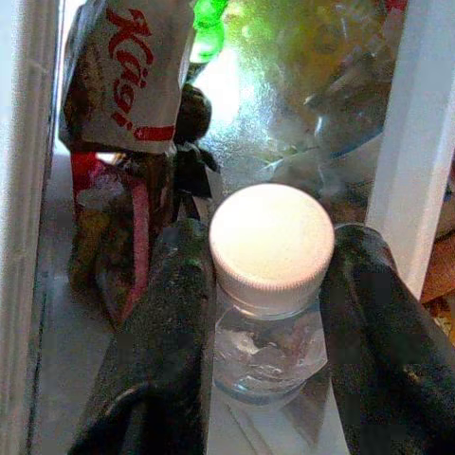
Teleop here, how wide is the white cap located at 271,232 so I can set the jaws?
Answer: 2.6cm
